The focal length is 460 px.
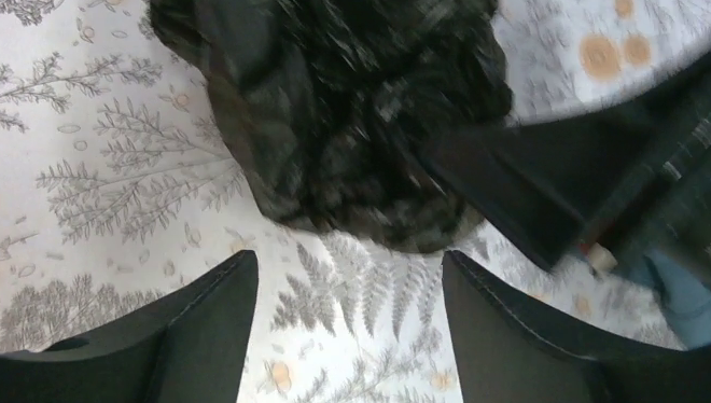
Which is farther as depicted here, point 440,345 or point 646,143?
point 440,345

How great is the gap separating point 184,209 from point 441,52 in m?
0.17

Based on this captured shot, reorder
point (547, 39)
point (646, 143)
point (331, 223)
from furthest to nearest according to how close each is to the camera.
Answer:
1. point (547, 39)
2. point (331, 223)
3. point (646, 143)

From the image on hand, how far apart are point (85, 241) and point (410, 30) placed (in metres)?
0.21

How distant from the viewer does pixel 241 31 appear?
0.18 meters

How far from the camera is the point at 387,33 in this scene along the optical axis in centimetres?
22.7

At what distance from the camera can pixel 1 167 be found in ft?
0.83

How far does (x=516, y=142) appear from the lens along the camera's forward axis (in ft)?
0.61

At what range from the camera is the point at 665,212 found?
0.17m

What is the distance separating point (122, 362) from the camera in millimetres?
64

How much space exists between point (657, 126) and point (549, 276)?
204 mm

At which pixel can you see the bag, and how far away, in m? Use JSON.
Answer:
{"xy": [331, 73], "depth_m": 0.205}

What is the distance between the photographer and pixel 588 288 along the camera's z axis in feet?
1.14

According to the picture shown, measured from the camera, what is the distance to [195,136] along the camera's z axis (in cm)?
28.0

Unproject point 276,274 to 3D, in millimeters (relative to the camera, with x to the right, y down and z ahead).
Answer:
(-49, 45, 287)

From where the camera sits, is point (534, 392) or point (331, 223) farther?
point (331, 223)

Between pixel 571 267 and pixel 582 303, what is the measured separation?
0.091ft

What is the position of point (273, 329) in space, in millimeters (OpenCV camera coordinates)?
(-50, 78, 284)
